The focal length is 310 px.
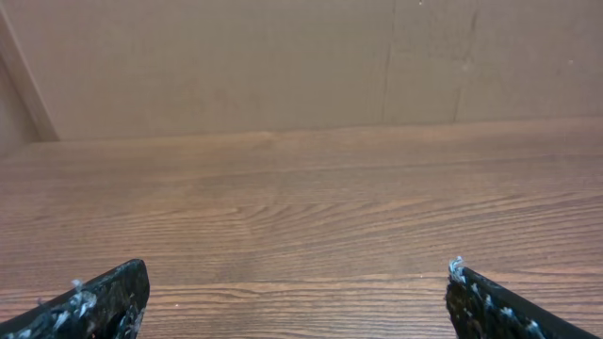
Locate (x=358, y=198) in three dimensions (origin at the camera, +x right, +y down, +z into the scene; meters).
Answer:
(0.075, 0.038, 0.410)

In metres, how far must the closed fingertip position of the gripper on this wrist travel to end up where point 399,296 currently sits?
0.22

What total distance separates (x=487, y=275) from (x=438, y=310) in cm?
6.9

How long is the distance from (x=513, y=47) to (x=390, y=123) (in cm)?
25.3

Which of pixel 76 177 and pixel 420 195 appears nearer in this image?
pixel 420 195

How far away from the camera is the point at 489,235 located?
338mm

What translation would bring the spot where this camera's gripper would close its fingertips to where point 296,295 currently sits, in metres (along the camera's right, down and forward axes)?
(-0.005, 0.082, 0.188)

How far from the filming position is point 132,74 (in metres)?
0.57

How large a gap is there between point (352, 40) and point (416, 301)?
444 millimetres

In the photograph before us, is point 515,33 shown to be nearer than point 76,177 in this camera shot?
No

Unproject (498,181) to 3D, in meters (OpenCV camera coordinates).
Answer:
(0.277, 0.016, 0.428)

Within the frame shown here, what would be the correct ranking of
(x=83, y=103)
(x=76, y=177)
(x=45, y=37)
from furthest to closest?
(x=83, y=103) > (x=45, y=37) > (x=76, y=177)

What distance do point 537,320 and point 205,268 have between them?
303 mm

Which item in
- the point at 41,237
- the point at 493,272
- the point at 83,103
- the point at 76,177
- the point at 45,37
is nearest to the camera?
the point at 493,272

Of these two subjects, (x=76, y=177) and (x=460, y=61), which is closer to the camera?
(x=76, y=177)

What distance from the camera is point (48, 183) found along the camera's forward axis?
0.48 metres

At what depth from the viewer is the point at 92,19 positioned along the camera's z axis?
1.722 feet

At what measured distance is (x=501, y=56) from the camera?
22.09 inches

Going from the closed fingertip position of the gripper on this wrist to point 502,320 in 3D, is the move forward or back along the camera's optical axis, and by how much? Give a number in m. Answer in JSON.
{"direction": "back", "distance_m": 0.026}

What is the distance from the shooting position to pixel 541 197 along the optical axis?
39.2 cm

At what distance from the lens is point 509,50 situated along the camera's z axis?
21.88 inches

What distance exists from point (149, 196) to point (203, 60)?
27.0 centimetres

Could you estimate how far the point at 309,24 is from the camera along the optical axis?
532 millimetres

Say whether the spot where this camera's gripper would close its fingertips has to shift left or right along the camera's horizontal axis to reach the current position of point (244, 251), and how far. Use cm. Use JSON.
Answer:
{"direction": "left", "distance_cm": 6.2}

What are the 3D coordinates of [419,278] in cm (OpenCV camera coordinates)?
(11.3, 10.4, 29.3)

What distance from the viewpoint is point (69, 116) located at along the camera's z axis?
23.91 inches

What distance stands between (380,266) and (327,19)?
16.64 inches
